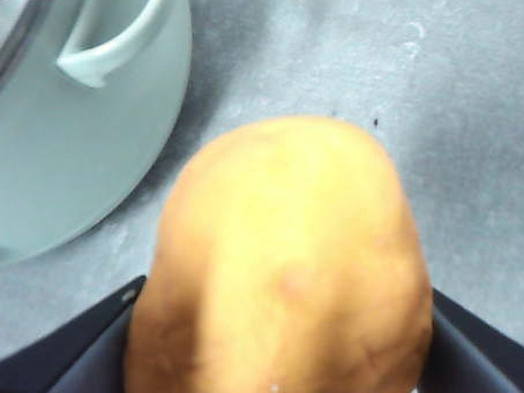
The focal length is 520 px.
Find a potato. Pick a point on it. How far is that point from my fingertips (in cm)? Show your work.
Where the fingertips would meet: pixel (276, 288), depth: about 13.4 cm
Potato: pixel (279, 282), depth: about 8.3 cm
Ahead = object depth - fingertip depth = 8.3 - 13.4 = -5.1 cm
Right of the fingertips: about 0.1 cm
Down from the fingertips: about -1.1 cm
Straight-line distance = sqrt(ahead^2 + right^2 + down^2) = sqrt((-5.1)^2 + 0.1^2 + (-1.1)^2) = 5.2 cm
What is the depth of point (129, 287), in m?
0.12
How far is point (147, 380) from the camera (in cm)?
9.0
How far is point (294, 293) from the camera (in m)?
0.08
